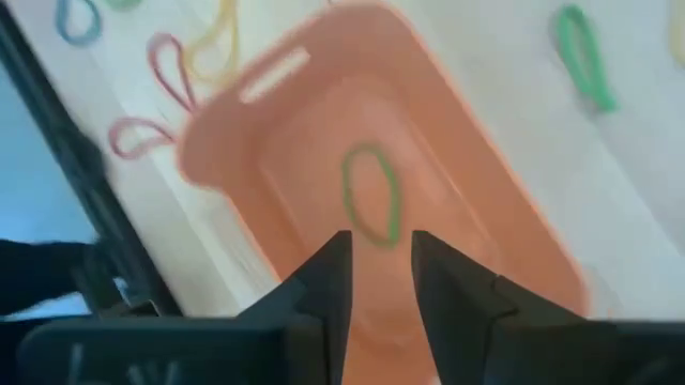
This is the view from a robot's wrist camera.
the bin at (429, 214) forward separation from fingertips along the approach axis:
12 cm
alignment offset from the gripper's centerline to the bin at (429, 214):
5 cm right and 4 cm down
